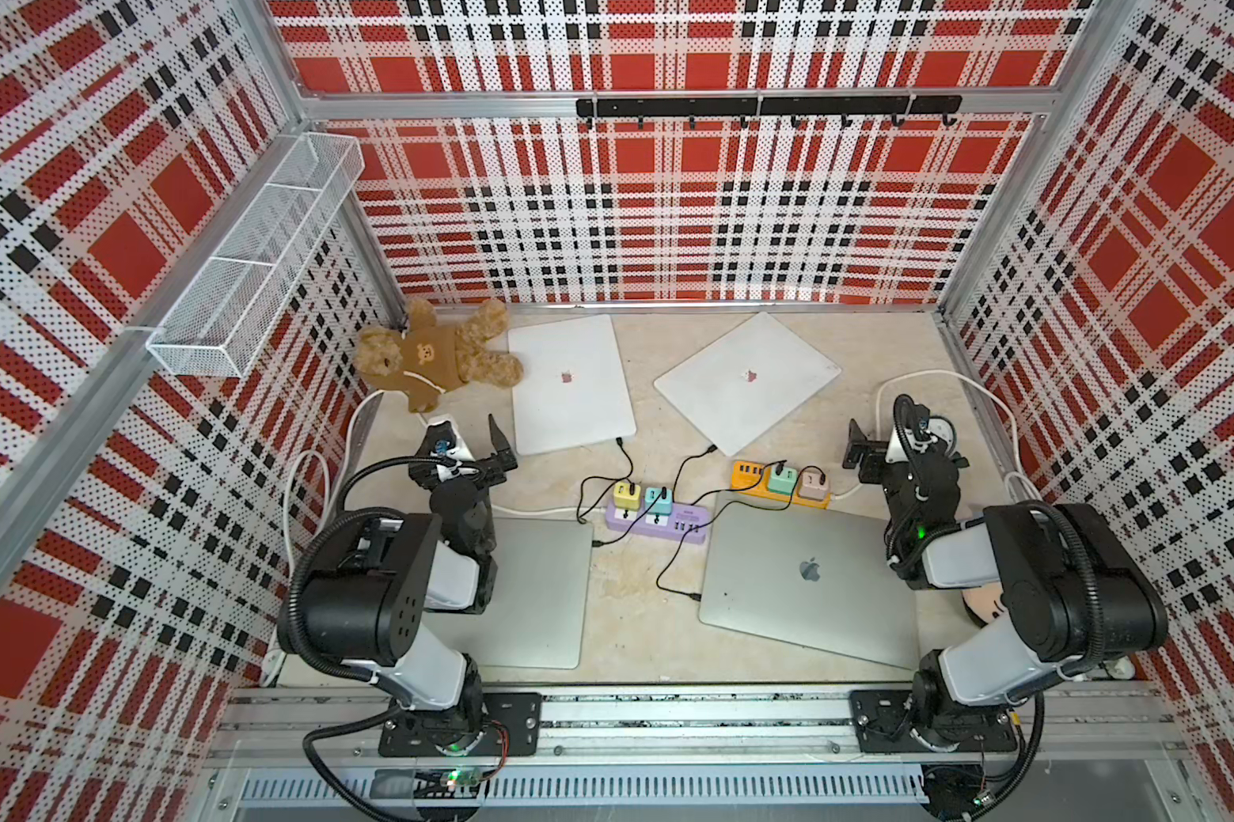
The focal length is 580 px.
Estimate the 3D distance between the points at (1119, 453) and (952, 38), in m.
0.651
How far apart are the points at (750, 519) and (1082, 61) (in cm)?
84.0
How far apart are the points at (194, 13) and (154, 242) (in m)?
0.305
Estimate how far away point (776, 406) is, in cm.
108.2
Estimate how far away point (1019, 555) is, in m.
0.496
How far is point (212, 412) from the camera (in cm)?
75.1
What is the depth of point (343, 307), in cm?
107.3
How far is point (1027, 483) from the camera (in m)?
1.009
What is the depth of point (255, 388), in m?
0.834
